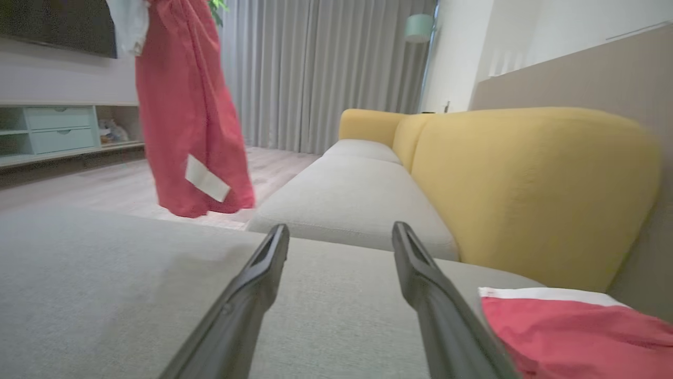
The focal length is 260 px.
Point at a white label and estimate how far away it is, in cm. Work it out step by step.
Position in the image: (207, 179)
Opposite edges: (187, 165), (225, 196)
Size in the image = √((225 - 187)² + (196 - 165)²) = 49 px
Actual size ≈ 6.3 cm
Depth = focal length · actual size / size in the image = 260 · 6.3 / 49 = 33.4 cm
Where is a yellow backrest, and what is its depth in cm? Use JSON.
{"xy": [526, 179], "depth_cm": 52.2}
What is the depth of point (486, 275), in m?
0.452
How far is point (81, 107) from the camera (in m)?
1.770
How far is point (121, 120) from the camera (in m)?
2.346
